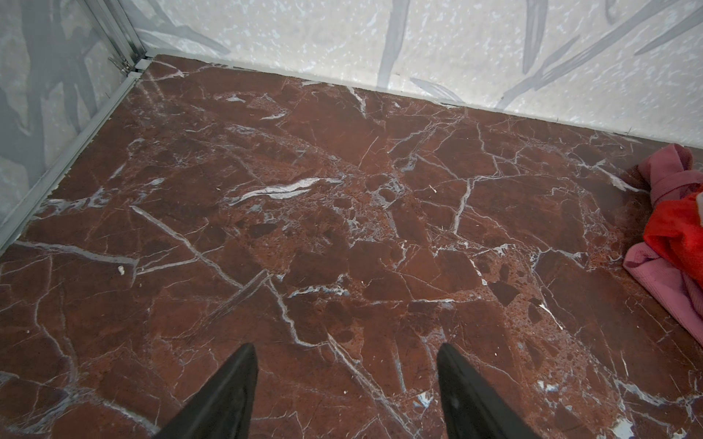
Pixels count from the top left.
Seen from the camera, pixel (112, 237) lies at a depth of 23.0 cm.
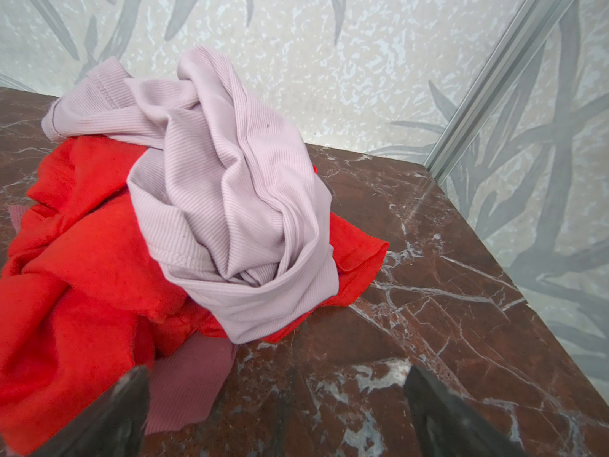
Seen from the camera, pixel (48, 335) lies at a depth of 9.6 cm.
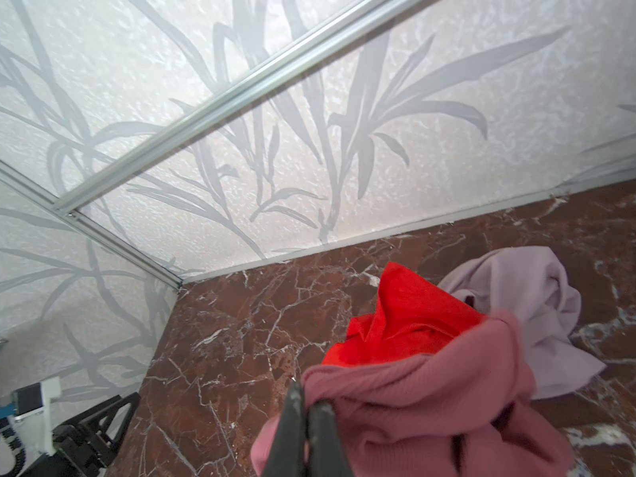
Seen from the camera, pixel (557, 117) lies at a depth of 43.2 cm.
